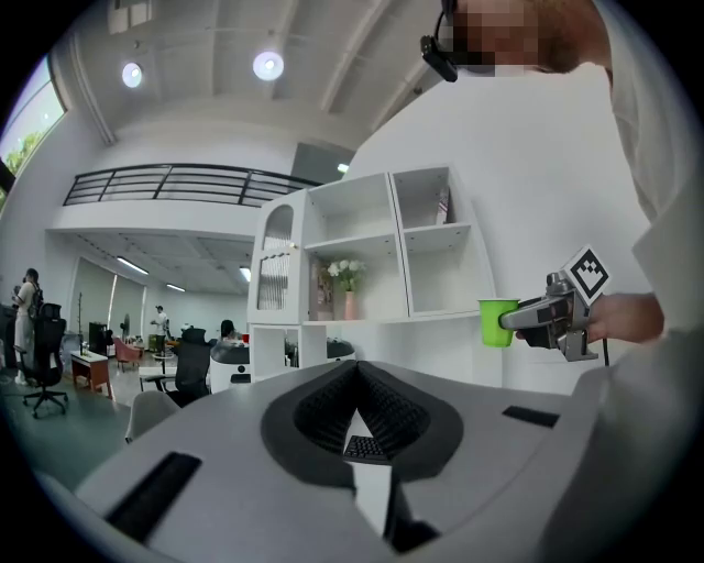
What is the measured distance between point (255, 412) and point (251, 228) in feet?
8.359

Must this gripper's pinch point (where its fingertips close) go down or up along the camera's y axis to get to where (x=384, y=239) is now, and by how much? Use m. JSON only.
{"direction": "up", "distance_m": 0.213}

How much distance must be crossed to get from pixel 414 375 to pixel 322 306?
68.1 centimetres

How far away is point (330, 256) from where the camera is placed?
779mm

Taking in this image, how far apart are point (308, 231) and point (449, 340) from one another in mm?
914

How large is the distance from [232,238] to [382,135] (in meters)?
2.438

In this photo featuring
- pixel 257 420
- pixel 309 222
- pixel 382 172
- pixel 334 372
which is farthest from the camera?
pixel 309 222

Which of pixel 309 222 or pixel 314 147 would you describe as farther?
pixel 314 147

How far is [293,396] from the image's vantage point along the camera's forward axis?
0.065 meters

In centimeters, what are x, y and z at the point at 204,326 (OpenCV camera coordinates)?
(-443.7, 138.9, 386.2)

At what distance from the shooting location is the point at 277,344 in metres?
0.816

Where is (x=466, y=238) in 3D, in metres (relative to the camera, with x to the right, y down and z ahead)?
(0.446, -0.163, 0.568)

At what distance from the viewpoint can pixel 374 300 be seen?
79.7cm

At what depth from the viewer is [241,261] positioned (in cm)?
300.6

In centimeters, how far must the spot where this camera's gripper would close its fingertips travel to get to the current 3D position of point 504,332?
24.6

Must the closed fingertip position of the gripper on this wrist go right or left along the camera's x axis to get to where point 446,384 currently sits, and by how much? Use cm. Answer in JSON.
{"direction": "right", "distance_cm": 4.0}

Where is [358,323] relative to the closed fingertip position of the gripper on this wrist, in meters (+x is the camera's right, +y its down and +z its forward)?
(0.009, 0.104, 0.465)

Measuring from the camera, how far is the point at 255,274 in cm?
73.2

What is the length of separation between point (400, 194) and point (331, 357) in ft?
4.317

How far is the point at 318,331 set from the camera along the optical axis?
741 millimetres

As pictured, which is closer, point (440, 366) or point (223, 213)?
point (440, 366)

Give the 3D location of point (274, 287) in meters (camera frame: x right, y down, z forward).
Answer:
(-0.348, 0.036, 0.693)

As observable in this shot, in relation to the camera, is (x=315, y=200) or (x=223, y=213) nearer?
(x=315, y=200)

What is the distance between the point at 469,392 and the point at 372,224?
0.890 metres

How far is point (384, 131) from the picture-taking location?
1.621 metres

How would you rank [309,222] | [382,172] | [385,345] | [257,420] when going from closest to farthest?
[257,420] → [382,172] → [309,222] → [385,345]

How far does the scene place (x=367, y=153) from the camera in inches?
73.79
